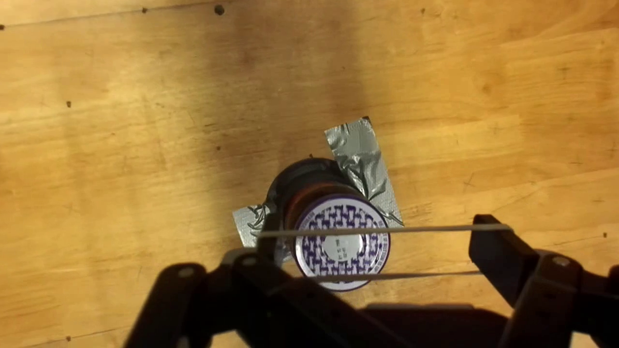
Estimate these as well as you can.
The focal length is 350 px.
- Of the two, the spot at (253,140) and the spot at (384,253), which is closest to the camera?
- the spot at (384,253)
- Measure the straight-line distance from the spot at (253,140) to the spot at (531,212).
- approximately 31.2 centimetres
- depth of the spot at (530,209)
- approximately 39.2 centimetres
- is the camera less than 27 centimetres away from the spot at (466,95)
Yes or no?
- no
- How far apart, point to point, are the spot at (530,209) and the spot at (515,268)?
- approximately 31.6 centimetres
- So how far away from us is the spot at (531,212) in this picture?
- approximately 39.3 centimetres
